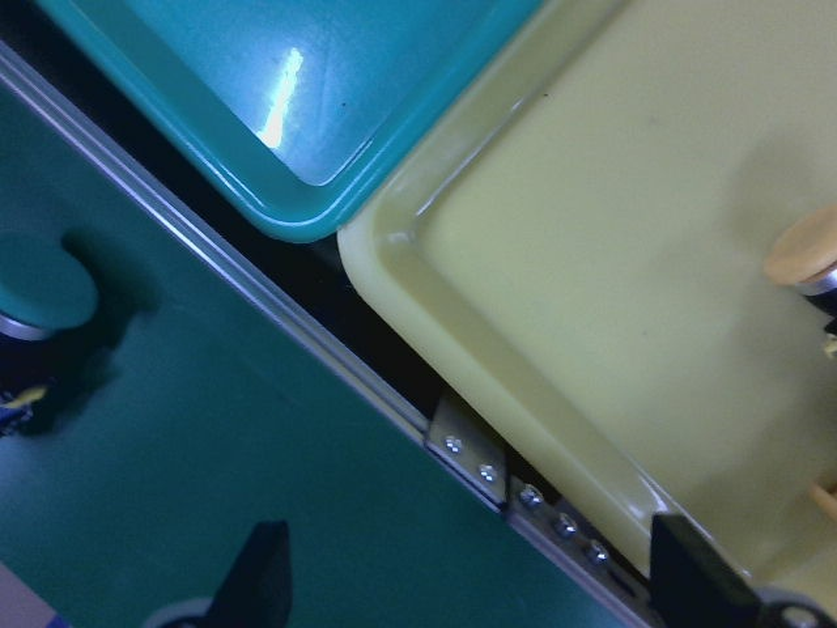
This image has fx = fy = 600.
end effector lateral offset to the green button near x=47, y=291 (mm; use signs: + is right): -138
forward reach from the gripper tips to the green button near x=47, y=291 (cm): 5.0
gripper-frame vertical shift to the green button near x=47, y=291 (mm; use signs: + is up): 62
